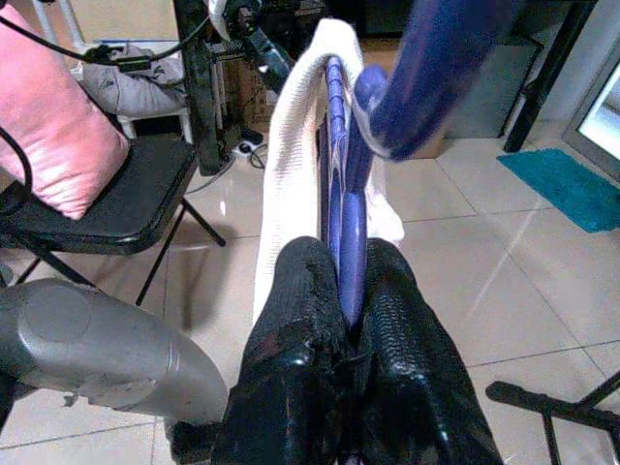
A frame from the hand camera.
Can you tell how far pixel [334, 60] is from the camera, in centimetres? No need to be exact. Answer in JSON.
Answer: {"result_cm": 14}
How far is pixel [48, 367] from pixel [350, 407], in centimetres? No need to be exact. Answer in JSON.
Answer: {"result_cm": 35}
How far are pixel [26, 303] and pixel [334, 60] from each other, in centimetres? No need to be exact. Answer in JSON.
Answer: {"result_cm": 32}
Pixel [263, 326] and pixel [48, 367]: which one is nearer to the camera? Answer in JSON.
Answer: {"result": "pixel [263, 326]"}
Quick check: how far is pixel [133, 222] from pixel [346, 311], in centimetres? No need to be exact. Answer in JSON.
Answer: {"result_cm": 85}
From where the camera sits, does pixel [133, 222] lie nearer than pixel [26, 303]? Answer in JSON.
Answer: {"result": false}
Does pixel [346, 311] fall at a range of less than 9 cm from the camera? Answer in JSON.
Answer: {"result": true}
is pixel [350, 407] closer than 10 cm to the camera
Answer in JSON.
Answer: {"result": true}
